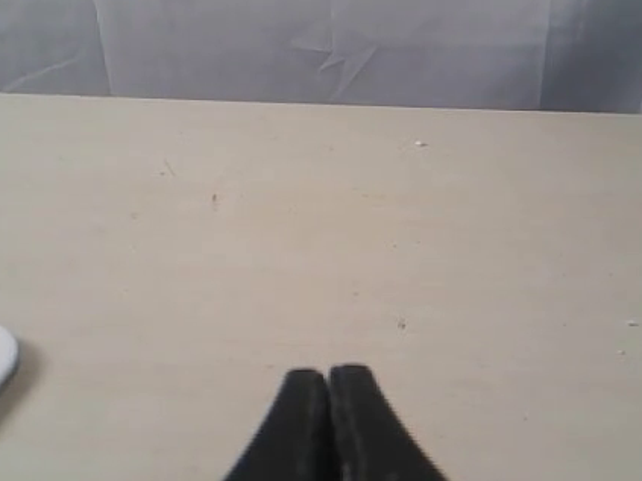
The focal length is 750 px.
* **the spot at pixel (249, 334) depth value:** 16.4 inches
* **the spot at pixel (278, 458) depth value:** 3.5 inches
* **the spot at pixel (459, 266) depth value:** 18.9 inches
* **the spot at pixel (512, 213) depth value:** 21.2 inches
* **the spot at pixel (32, 202) depth value:** 20.9 inches
* **the spot at pixel (208, 402) depth value:** 14.7 inches
